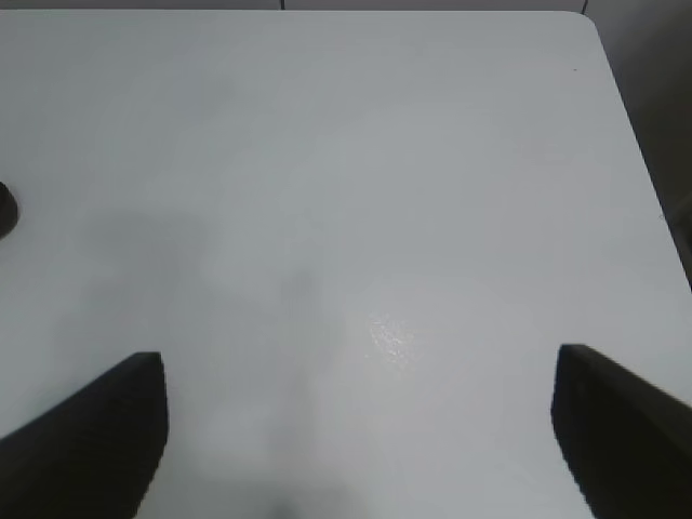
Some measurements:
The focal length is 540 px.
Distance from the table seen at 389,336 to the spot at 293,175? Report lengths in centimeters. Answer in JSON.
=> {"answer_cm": 16.9}
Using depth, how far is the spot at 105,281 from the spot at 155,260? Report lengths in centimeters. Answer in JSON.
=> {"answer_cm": 3.7}
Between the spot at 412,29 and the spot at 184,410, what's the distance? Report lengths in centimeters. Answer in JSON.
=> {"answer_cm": 46.3}
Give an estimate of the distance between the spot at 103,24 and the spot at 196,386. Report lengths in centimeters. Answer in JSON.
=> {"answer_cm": 43.1}
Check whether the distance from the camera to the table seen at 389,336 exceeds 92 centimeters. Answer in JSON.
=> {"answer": false}
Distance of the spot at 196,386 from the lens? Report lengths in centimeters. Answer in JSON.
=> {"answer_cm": 35.3}
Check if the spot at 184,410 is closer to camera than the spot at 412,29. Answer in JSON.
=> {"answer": true}
